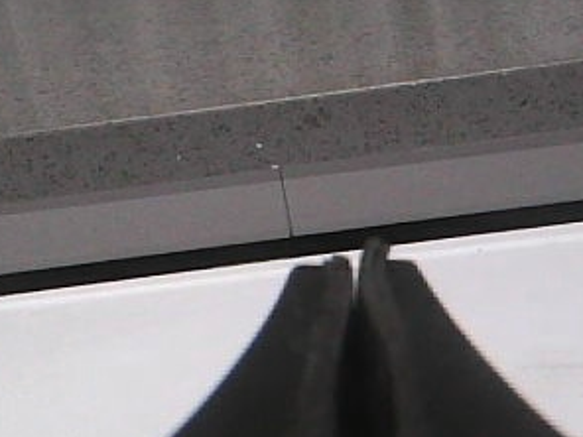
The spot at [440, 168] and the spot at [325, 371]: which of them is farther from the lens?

Farther: the spot at [440, 168]

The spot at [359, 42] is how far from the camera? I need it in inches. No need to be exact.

Around 23in.

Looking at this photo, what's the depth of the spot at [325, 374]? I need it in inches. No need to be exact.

That's 4in.

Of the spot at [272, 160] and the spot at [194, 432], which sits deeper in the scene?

Farther: the spot at [272, 160]

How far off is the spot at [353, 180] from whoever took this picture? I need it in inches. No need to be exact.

Maybe 21in.

